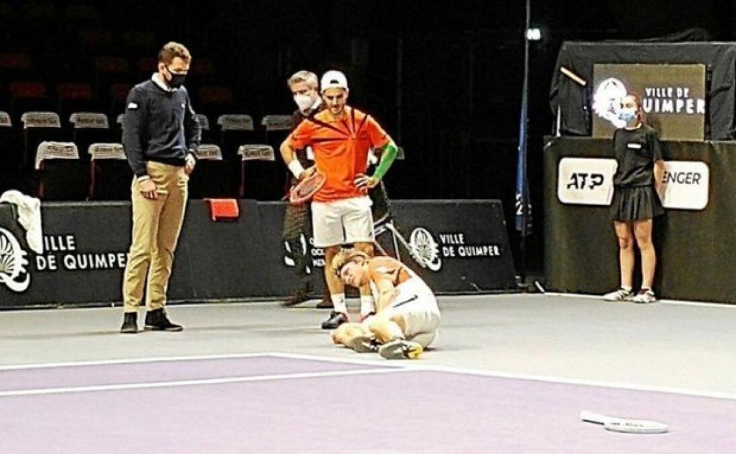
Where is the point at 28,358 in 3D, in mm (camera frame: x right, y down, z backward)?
(-2217, 860, -11820)

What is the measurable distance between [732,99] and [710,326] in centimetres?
298

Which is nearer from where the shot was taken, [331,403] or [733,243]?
[331,403]

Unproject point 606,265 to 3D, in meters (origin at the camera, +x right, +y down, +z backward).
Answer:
(2.36, 0.38, -17.94)

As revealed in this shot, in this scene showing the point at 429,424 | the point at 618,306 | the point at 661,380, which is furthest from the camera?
the point at 618,306

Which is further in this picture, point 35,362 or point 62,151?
point 62,151

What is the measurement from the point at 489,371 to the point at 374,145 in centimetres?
320

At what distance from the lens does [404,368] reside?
36.7ft

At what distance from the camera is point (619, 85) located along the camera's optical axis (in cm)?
1772

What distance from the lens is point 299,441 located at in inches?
324

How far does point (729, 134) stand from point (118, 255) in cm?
580

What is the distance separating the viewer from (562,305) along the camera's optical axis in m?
16.9

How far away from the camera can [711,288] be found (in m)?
17.1

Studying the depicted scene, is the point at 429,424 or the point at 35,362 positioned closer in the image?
the point at 429,424

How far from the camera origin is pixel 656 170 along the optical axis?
55.9ft

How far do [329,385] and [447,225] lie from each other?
7731 millimetres

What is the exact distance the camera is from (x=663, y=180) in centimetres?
1728

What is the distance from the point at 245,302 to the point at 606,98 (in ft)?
13.9

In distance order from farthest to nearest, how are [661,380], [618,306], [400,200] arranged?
[400,200] > [618,306] > [661,380]

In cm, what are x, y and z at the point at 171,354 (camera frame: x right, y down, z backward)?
(-132, 86, -1216)

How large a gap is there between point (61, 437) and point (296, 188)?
5961 millimetres

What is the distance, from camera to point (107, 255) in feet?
52.1

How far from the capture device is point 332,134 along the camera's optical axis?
13828 mm
